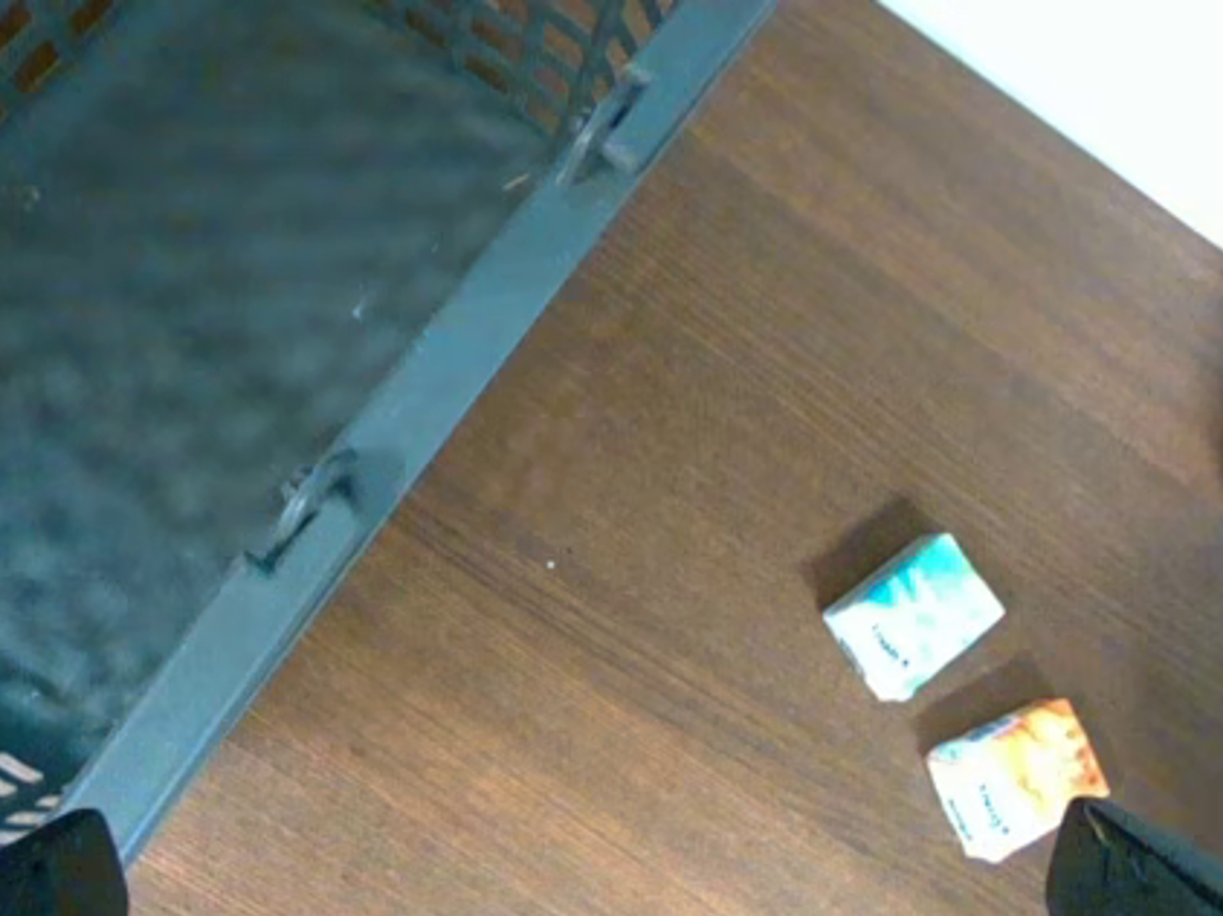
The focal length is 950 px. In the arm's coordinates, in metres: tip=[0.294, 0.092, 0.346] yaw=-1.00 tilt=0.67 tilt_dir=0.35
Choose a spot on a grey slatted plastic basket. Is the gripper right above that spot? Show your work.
Grey slatted plastic basket: at (123, 256)
Where the gripper would land: (461, 737)
Gap right in the image ≈ -0.162 m
Gap up in the image ≈ 0.212 m
Image right, in the arm's axes = (cos(yaw), sin(yaw)) = (cos(-1.00), sin(-1.00)) = (0.540, -0.841)
Image up, in the arm's axes = (-sin(yaw), cos(yaw)) = (0.841, 0.540)
Move = gap right × image right + gap up × image up = -0.162 × (0.540, -0.841) + 0.212 × (0.841, 0.540) = (0.091, 0.251) m
New position = tip + move = (0.294, 0.092) + (0.091, 0.251) = (0.385, 0.343) m
Distance to move = √(0.091² + 0.251²) = 0.267 m
Lined up (within 0.02 m)? 0.267 ≥ 0.02, so no
